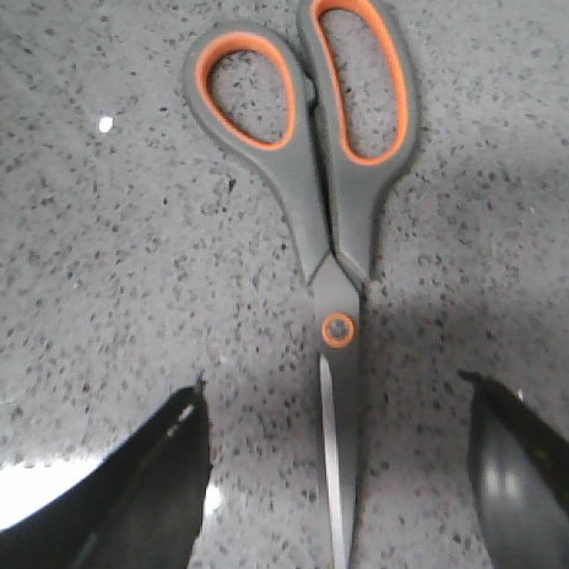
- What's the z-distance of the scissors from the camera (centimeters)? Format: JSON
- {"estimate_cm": 20.2}
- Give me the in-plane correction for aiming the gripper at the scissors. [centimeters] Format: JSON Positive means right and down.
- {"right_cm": -0.2, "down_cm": -1.7}
